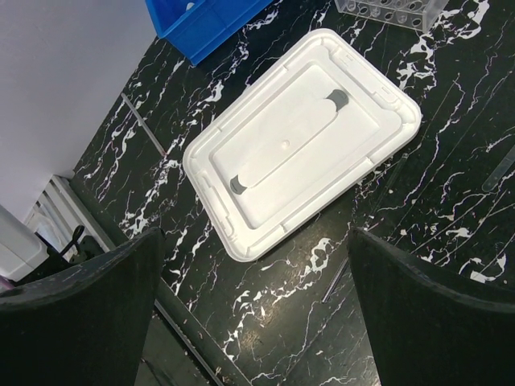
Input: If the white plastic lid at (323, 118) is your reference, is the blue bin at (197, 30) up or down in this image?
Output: Up
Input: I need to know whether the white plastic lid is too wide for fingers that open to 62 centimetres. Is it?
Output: No
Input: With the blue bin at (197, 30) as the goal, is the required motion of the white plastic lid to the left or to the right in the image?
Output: Left
